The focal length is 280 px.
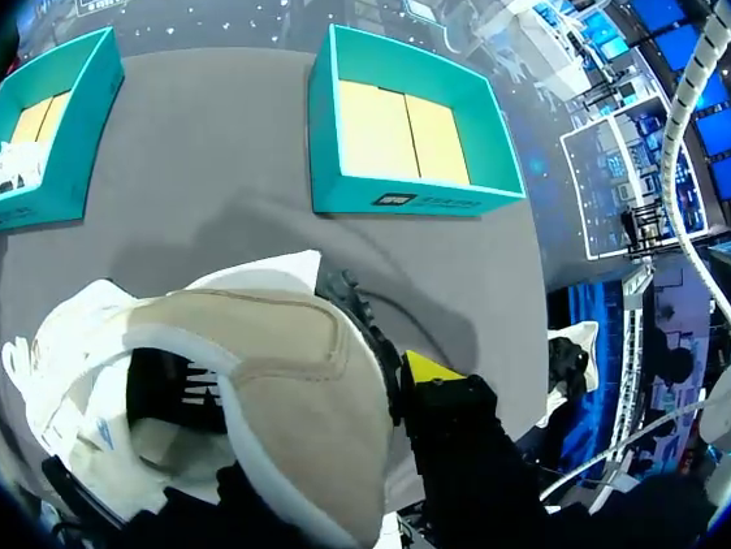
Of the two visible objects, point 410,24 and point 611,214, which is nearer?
point 410,24

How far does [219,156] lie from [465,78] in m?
0.517

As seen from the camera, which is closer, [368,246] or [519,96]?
[368,246]

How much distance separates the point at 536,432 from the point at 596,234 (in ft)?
7.845

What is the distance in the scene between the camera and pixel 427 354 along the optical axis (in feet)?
1.582

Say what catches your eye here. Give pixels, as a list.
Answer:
- heel collar (310, 385)

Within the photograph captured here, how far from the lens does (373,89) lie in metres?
0.487

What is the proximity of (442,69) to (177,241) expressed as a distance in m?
0.577

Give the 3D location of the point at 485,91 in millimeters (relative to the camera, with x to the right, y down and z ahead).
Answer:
(264, -402, 469)

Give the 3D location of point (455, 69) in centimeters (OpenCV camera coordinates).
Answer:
(18.3, -42.0, 43.0)

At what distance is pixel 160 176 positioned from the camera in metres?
0.322

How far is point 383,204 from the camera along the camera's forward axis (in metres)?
0.420

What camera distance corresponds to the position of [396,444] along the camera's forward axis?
43.6 centimetres

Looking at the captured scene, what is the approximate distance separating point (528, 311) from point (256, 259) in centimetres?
64.3

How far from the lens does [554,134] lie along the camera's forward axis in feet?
8.081

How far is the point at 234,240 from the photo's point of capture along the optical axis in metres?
0.371

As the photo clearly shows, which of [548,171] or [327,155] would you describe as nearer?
[327,155]

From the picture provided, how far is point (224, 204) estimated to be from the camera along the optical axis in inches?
14.44
